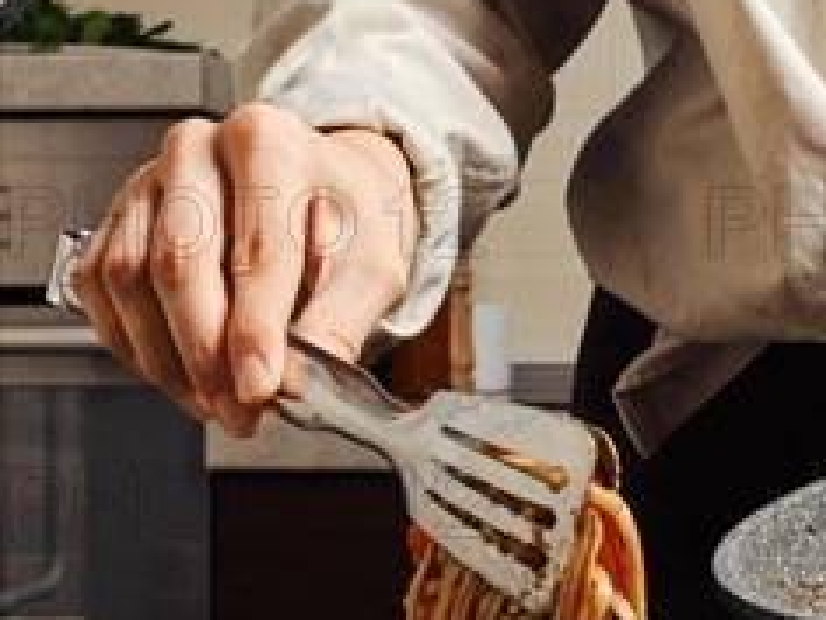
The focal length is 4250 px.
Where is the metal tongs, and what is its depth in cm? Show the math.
Pixel: (446, 464)
Edges: (61, 246), (572, 527)
Size in the image = sqrt((572 - 61)**2 + (527 - 246)**2) = 583 px
Physical size ~ 16.7 cm
Distance from the camera = focal length * physical size / size in the image = 4250 * 16.7 / 583 = 121.7 cm
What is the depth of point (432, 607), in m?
1.32
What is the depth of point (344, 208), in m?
1.31
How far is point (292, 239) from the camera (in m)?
1.25
